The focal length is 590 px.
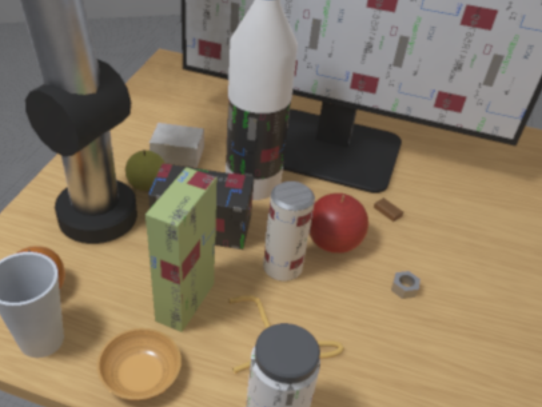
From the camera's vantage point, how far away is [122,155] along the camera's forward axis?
96.1 centimetres

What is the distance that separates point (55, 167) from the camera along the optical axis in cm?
92.5

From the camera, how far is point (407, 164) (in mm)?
1002

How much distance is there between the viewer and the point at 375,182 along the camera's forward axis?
0.944 m

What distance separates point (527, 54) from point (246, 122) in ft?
1.247

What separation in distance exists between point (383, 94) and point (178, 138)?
1.062ft

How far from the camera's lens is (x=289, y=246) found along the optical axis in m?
0.737

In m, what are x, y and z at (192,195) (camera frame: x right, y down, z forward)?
(-0.083, -0.009, 0.625)

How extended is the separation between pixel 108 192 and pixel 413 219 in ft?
1.466

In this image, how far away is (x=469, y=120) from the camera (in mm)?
901

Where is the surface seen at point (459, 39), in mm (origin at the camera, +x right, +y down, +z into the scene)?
(253, -220, 834)

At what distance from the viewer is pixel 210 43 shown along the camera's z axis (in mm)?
955

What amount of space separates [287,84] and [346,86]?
0.538ft

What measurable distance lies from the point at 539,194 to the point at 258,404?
0.625m

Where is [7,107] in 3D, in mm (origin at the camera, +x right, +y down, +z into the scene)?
(-1206, -441, 2654)

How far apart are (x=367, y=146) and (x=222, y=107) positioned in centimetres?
27.4

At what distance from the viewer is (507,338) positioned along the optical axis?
2.452 feet

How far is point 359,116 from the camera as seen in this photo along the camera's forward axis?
3.610 ft
